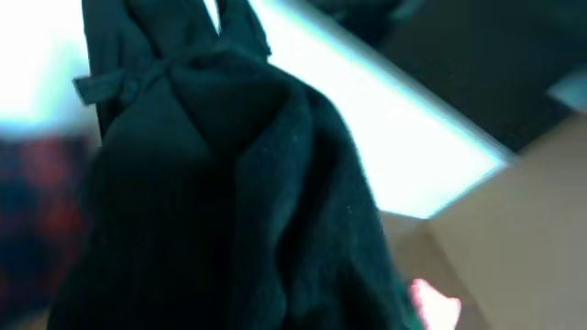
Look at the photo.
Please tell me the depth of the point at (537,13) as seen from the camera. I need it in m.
0.857m.
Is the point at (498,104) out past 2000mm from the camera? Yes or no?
No.
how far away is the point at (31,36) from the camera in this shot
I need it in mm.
375mm.
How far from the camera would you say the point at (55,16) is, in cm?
36.9cm.
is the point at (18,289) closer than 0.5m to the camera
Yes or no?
Yes.
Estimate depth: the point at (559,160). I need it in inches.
35.2in.
